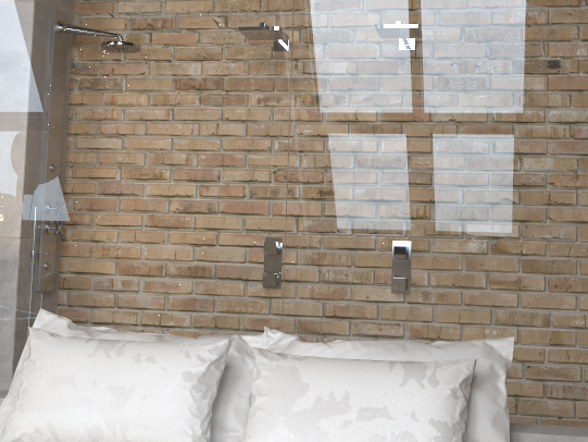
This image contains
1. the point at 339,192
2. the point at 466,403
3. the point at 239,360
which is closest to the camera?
the point at 466,403

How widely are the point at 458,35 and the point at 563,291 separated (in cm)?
100

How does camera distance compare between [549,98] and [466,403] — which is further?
[549,98]

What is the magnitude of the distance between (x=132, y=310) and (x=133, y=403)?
72cm

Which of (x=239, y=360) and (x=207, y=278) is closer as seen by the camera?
(x=239, y=360)

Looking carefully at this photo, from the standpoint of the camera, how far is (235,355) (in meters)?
3.36

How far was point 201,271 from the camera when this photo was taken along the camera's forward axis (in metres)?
3.68

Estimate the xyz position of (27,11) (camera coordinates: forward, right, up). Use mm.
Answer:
(3894, -1080, 849)

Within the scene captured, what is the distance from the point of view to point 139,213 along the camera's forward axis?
3.75 m

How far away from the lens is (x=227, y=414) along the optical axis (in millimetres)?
3237

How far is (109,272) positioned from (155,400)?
2.76 ft

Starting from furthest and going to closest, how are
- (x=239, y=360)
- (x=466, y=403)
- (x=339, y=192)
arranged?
(x=339, y=192)
(x=239, y=360)
(x=466, y=403)

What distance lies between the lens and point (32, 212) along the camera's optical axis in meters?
3.84

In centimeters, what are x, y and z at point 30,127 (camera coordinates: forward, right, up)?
(386, -105, 37)

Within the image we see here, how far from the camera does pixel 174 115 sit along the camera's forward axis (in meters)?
3.74

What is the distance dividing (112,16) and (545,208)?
72.1 inches

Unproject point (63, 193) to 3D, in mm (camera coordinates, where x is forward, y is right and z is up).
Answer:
(3820, -910, 110)

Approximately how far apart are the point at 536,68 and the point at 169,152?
1.42 meters

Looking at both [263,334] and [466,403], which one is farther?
[263,334]

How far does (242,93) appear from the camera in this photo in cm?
369

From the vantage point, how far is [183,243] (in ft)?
12.2

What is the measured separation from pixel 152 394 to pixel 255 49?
1.38 m

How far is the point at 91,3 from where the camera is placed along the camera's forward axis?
3837 millimetres
